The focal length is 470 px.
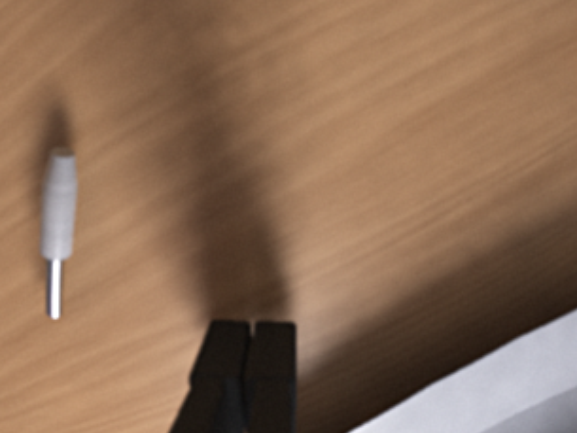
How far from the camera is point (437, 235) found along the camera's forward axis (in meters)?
0.102

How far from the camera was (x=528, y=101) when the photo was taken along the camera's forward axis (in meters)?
0.088

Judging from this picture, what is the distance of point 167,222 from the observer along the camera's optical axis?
9.4cm

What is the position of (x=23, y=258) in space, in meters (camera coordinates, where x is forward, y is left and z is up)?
(0.094, 0.059, -0.010)

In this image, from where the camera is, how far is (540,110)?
0.090 metres

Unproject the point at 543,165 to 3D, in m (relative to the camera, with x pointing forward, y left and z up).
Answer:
(0.096, -0.058, 0.011)

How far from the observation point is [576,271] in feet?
0.375

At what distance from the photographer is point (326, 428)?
0.436 ft

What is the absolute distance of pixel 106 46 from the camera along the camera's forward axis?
7.5 cm

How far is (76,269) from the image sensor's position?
0.097 meters

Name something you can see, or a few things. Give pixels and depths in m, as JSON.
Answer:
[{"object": "plug", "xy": [57, 222], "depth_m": 0.083}]
